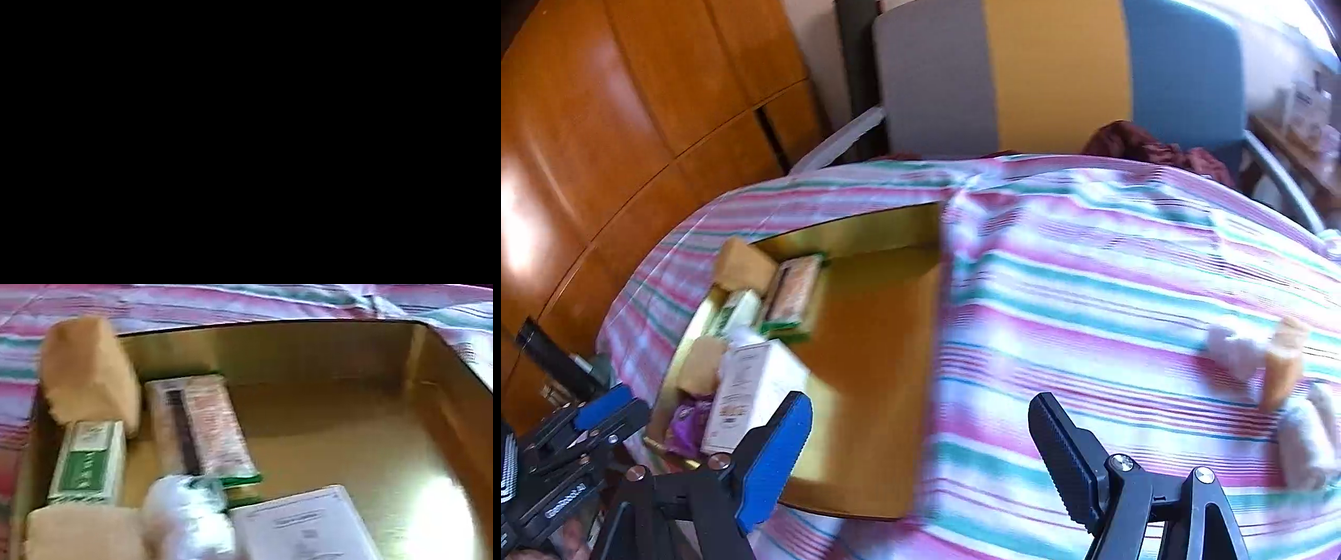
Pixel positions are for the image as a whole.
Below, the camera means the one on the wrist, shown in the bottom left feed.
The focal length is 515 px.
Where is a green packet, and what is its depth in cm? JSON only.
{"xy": [86, 463], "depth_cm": 26.9}
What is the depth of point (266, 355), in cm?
36.3
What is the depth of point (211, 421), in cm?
31.5
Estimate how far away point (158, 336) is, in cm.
33.5
